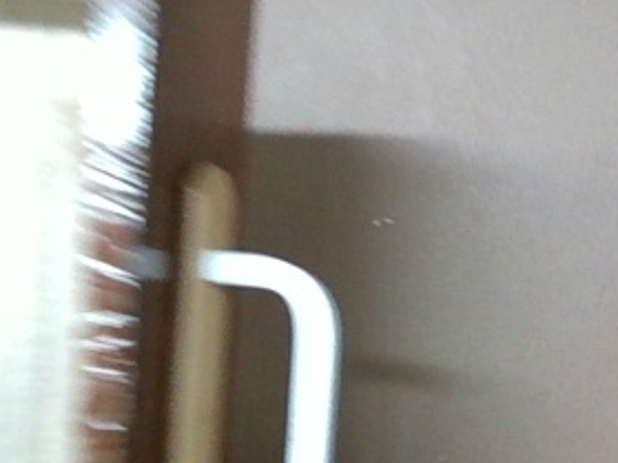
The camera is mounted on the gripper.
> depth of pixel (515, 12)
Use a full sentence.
The camera sees pixel (515, 12) at a depth of 0.334 m.
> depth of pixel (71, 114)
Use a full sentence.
The camera sees pixel (71, 114) at a depth of 0.245 m.
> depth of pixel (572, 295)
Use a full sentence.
The camera sees pixel (572, 295) at a depth of 0.317 m.
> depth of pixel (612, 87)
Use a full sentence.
The camera sees pixel (612, 87) at a depth of 0.320 m.
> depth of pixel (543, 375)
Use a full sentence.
The camera sees pixel (543, 375) at a depth of 0.317 m.
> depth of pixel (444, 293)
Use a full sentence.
The camera sees pixel (444, 293) at a depth of 0.331 m.
